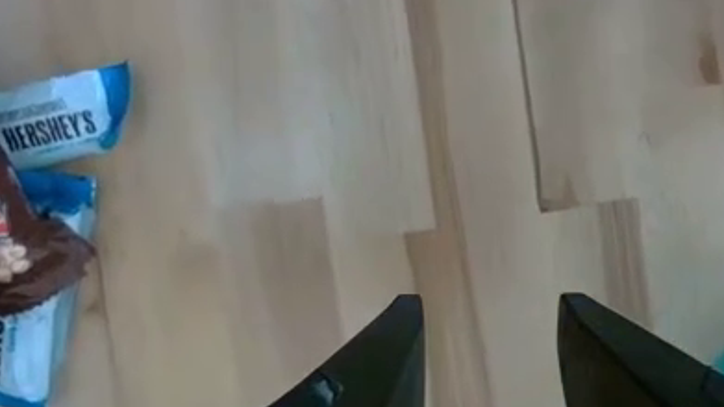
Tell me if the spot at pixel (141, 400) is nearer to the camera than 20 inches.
yes
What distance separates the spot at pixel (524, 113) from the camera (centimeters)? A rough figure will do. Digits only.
24
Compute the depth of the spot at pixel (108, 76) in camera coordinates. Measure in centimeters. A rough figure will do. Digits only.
23
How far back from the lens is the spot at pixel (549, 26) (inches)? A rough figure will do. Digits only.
10
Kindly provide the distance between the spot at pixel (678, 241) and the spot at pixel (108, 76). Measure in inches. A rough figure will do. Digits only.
9
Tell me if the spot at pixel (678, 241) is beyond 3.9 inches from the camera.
yes
